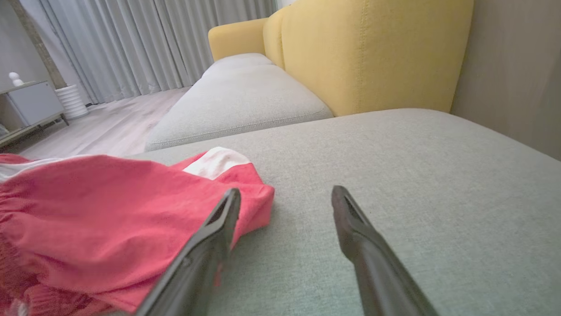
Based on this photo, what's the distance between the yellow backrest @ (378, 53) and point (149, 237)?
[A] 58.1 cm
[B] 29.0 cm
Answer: [A]
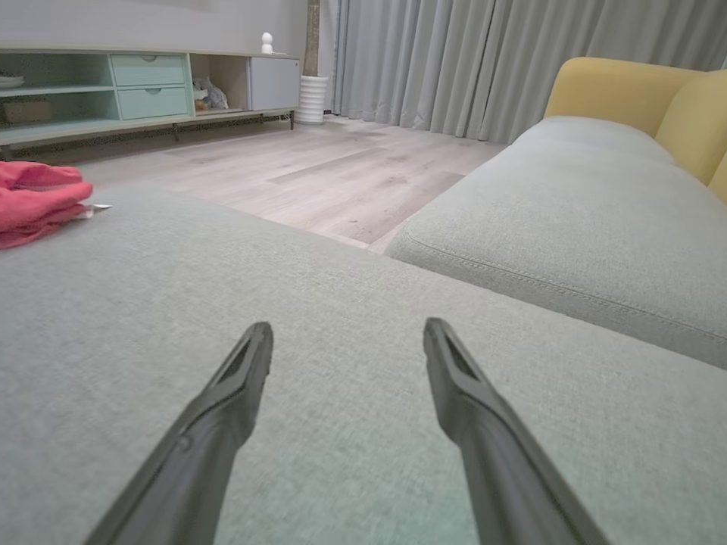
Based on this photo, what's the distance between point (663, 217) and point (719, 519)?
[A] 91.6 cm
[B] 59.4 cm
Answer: [B]
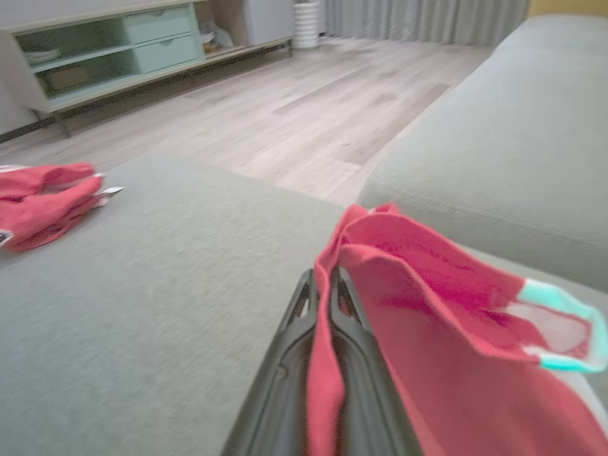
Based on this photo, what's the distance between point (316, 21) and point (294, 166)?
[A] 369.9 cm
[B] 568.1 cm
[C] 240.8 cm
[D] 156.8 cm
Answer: [C]
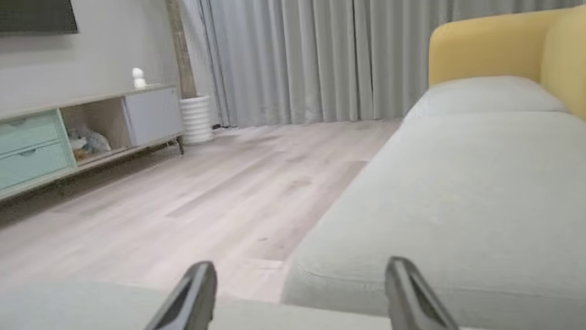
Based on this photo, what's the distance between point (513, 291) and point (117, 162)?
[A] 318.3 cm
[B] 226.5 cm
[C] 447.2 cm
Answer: [A]
